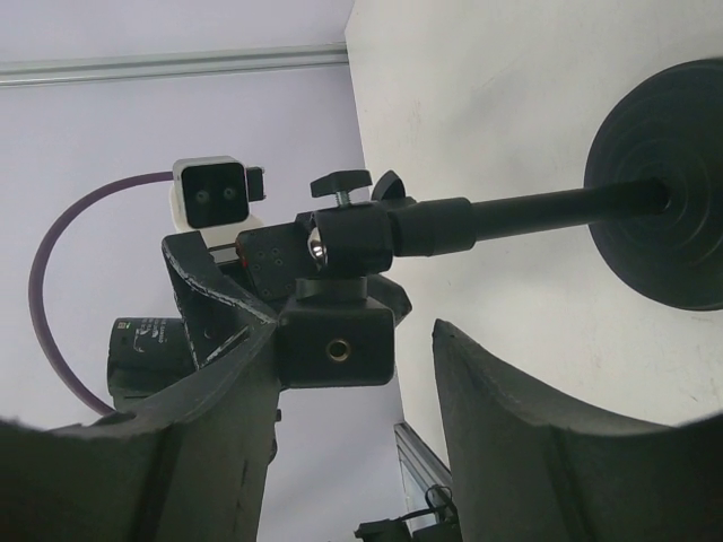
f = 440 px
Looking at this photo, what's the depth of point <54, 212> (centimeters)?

It's about 73.3 cm away.

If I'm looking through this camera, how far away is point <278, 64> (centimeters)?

I'd estimate 80.0 cm.

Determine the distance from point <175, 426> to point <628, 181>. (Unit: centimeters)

They're about 22.8 cm apart.

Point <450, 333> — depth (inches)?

That's 5.0 in.

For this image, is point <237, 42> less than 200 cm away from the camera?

Yes.

